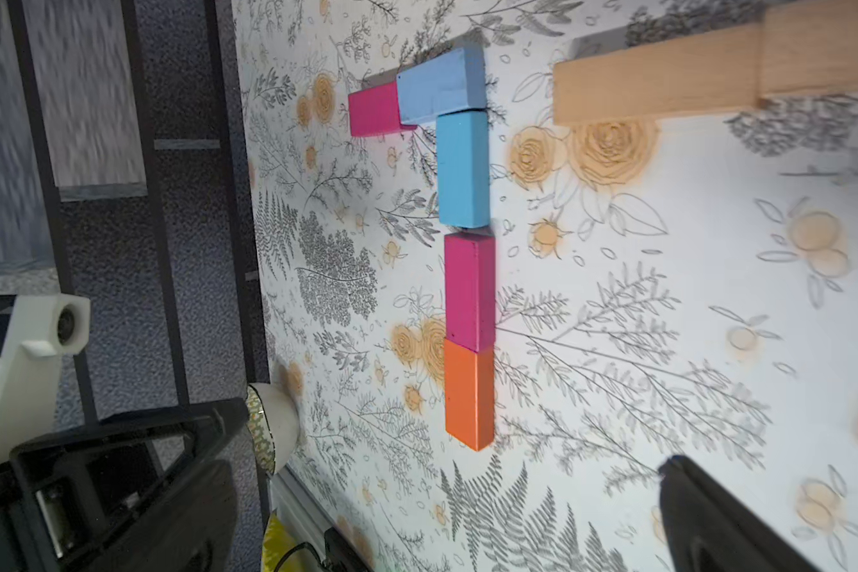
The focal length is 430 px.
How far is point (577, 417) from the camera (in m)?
0.219
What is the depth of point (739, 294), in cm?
15.9
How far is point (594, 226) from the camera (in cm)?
19.8
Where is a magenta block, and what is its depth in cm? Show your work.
Location: (469, 247)
Edge pixels: (469, 233), (469, 349)
Apparent size = 349 - 233 = 116 px
True size ≈ 6.4 cm
Depth = focal length × true size / apparent size = 430 × 6.4 / 116 = 23.7 cm
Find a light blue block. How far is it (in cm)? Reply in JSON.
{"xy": [461, 127], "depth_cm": 23.6}
